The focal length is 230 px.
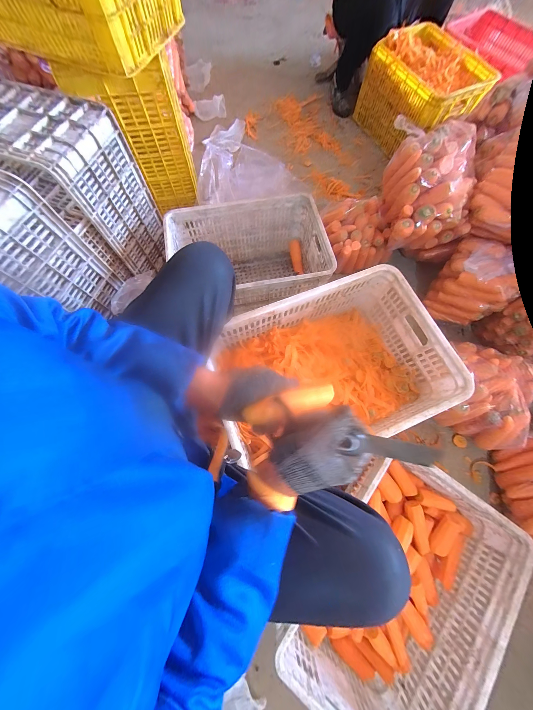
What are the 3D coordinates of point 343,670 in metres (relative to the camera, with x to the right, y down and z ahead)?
(0.184, 0.753, 0.543)

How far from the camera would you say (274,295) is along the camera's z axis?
0.765 metres

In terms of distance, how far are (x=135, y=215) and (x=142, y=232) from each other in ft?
0.193

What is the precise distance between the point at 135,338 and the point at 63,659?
0.285 m

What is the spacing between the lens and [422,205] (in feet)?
2.435

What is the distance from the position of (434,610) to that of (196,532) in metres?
0.780

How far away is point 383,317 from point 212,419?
68.8 centimetres

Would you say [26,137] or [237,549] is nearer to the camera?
[237,549]

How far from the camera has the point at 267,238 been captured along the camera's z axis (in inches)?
37.80

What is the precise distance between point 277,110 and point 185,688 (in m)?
2.041

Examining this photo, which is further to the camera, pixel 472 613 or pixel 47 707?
pixel 472 613

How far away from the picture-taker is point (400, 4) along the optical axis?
1066 millimetres

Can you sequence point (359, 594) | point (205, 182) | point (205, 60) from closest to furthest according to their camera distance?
point (359, 594) → point (205, 182) → point (205, 60)

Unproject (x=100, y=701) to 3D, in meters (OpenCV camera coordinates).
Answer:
(-0.083, 0.174, 0.114)

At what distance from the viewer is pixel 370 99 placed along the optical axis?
47.22 inches

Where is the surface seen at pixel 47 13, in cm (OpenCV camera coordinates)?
(-54.2, -84.5, 56.4)

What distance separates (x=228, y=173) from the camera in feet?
3.456

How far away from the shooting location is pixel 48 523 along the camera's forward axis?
13.7cm

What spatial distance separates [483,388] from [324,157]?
136.4 cm

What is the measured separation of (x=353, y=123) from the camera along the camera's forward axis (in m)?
1.382

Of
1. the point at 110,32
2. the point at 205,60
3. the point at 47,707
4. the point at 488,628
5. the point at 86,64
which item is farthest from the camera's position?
the point at 205,60

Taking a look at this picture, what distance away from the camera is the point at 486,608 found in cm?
50.1

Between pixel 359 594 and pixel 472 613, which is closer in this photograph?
pixel 359 594
